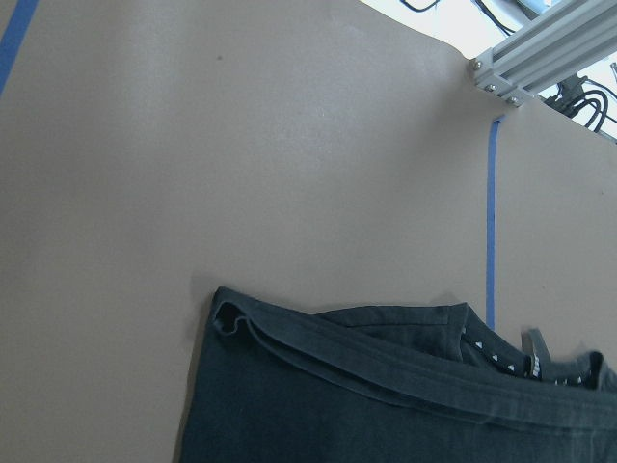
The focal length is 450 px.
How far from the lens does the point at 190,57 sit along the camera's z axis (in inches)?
12.46

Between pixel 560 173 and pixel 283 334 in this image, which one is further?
pixel 560 173

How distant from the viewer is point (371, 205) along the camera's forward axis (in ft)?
1.183

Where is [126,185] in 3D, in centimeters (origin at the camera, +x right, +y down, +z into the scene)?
(-11.3, -3.0, 27.8)

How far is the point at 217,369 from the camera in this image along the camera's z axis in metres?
0.277

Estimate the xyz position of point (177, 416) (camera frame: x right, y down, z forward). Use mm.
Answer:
(-77, 107, 263)

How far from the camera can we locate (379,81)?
0.393 m

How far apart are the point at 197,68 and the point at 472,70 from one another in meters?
0.279

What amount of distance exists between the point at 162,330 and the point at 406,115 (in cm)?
27.3

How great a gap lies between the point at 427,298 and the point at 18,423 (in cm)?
28.5

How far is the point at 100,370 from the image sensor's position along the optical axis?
250mm

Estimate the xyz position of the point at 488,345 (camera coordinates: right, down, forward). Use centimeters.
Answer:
(15.3, 9.5, 38.2)

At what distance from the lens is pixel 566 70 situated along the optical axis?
16.27 inches

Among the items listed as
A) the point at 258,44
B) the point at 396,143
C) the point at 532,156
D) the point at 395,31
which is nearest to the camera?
the point at 258,44

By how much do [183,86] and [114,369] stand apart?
0.189 meters

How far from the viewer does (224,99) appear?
1.055 ft

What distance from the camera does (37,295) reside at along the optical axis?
0.243 meters

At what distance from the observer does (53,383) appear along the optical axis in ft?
0.782

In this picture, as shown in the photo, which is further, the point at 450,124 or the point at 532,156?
the point at 532,156

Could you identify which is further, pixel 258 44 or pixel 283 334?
pixel 258 44

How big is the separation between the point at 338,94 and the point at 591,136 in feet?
1.157

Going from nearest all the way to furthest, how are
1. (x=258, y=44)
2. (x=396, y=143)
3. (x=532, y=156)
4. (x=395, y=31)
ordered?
(x=258, y=44)
(x=396, y=143)
(x=395, y=31)
(x=532, y=156)

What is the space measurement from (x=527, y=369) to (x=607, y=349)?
13.1 centimetres
